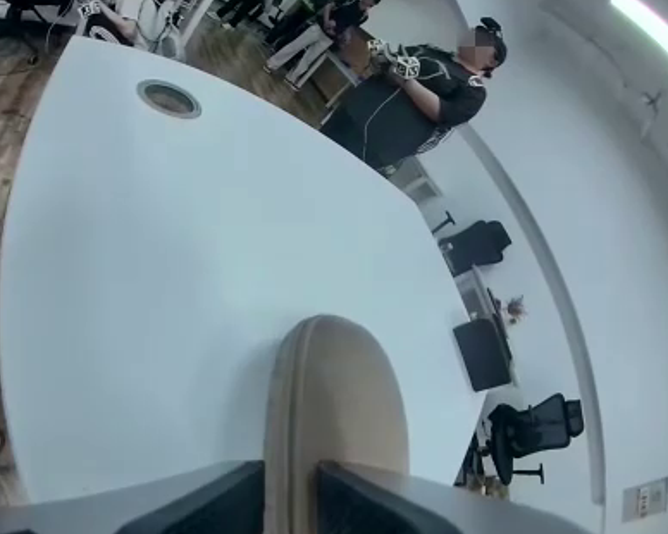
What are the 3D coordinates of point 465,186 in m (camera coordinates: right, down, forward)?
(1.539, -0.966, 3.044)

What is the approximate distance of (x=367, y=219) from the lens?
1.392 feet

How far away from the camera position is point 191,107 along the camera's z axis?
229mm

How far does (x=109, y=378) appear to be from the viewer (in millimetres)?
81

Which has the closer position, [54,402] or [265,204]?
[54,402]

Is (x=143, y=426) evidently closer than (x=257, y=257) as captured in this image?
Yes

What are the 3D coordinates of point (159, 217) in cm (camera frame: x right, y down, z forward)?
(-10.8, -3.6, 14.4)

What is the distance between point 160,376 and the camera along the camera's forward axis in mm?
100

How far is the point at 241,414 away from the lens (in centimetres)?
12.2

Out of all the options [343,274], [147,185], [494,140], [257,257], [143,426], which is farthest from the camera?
[494,140]

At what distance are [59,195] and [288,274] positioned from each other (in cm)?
16.7

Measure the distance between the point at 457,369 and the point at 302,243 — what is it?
15.26 inches

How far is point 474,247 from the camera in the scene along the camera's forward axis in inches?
108.94

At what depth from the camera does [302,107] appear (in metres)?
3.204

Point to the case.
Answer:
(333, 410)

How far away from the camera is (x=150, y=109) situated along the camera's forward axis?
0.610 ft

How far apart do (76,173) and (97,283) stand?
7.9cm

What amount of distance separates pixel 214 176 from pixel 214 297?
0.112 m
